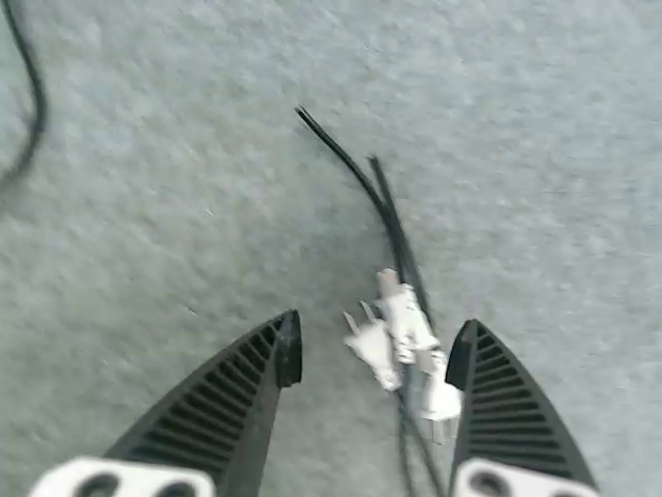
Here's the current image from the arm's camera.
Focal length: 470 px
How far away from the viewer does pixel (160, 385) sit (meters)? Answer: 0.225 m
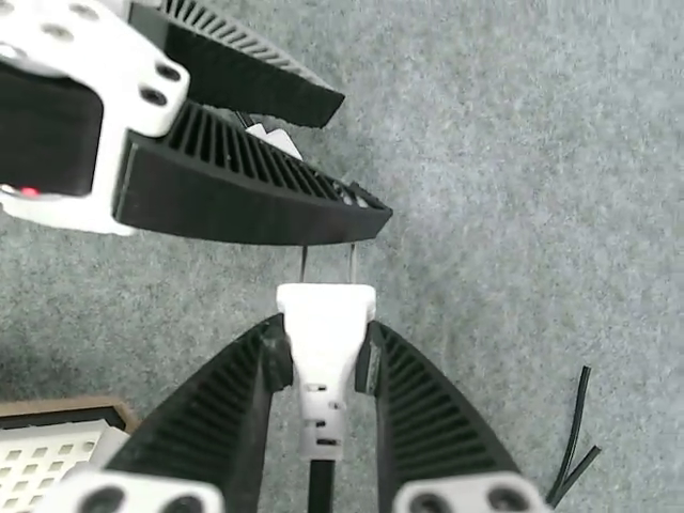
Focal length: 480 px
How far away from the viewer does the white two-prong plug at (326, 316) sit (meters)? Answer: 0.128 m
